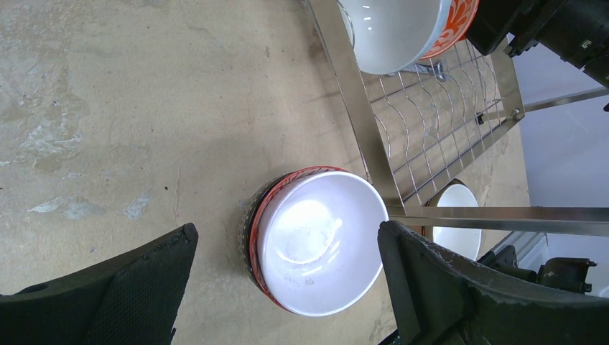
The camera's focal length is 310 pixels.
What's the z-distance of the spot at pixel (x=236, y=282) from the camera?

0.28m

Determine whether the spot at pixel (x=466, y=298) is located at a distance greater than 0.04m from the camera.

Yes

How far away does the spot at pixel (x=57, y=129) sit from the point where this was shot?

0.21m

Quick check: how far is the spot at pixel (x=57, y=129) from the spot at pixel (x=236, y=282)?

0.18m

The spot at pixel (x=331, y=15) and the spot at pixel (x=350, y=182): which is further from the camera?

The spot at pixel (x=331, y=15)

